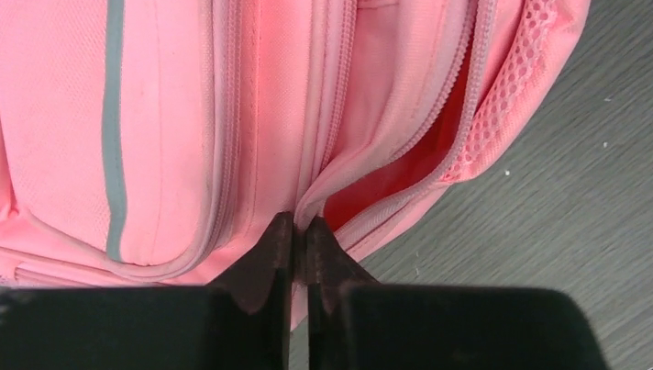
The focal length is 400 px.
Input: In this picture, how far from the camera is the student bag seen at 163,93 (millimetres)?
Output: 134 mm from the camera.
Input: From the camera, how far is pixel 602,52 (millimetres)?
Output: Depth: 212 mm.
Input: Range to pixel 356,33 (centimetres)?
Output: Approximately 12.6 cm.
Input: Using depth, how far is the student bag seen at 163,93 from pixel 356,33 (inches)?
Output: It's about 2.7 in.
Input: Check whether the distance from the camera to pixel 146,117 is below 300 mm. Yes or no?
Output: Yes
